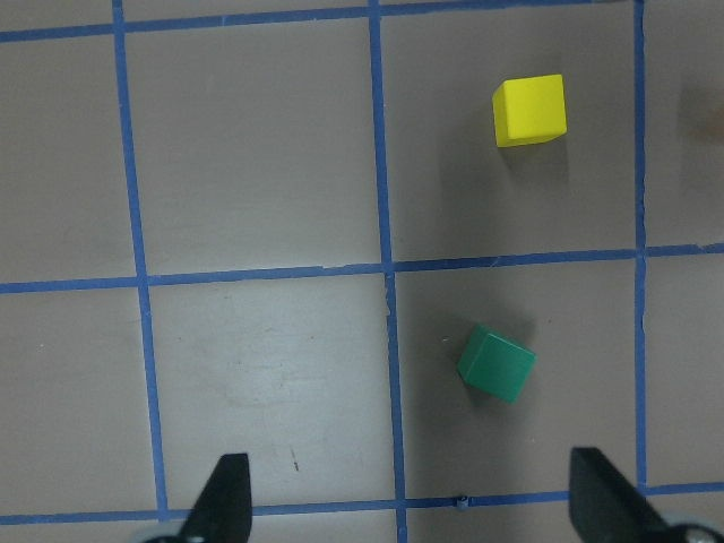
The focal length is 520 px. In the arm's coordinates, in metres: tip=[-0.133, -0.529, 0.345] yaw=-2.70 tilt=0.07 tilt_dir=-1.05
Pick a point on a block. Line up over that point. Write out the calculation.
Block: at (528, 104)
Going straight down, the gripper lands at: (383, 317)
Offset right in the image: about 0.124 m
Offset up in the image: about 0.186 m
Image right, in the arm's axes = (cos(yaw), sin(yaw)) = (cos(-2.70), sin(-2.70)) = (-0.904, -0.427)
Image up, in the arm's axes = (-sin(yaw), cos(yaw)) = (0.427, -0.904)
Move = offset right * image right + offset up * image up = 0.124 * (-0.904, -0.427) + 0.186 * (0.427, -0.904) = (-0.033, -0.221) m
Goal = tip + move = (-0.133, -0.529) + (-0.033, -0.221) = (-0.166, -0.750) m
Distance to move = sqrt((-0.033)^2 + (-0.221)^2) = 0.223 m
Already lined up (within 0.02 m)? 0.223 >= 0.02, so no
